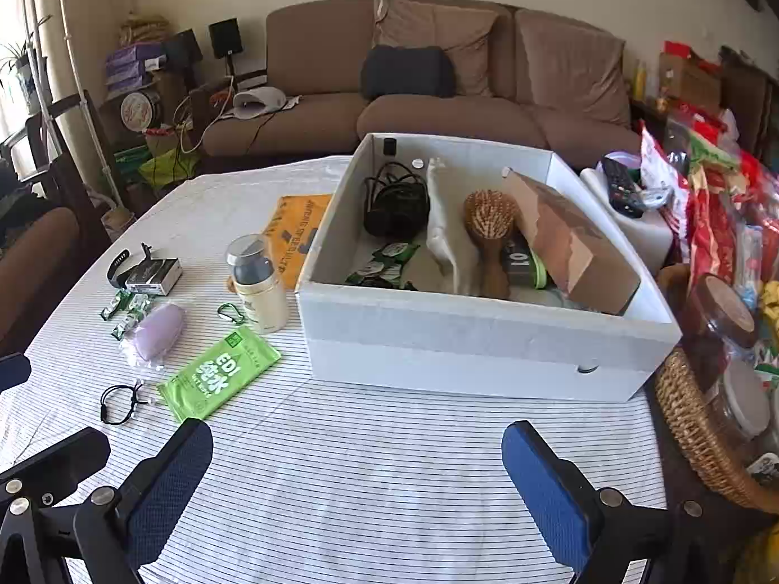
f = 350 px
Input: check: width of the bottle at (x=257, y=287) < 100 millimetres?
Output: Yes
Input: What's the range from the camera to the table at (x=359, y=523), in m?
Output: The table at (x=359, y=523) appears at a camera distance of 0.23 metres.
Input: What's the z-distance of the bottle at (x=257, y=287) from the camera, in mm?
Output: The bottle at (x=257, y=287) appears at a camera distance of 324 millimetres.
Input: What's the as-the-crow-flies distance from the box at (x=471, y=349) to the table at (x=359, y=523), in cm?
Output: The distance of the box at (x=471, y=349) from the table at (x=359, y=523) is about 15 centimetres.
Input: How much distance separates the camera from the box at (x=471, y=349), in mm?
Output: The distance between the lens and the box at (x=471, y=349) is 245 millimetres.
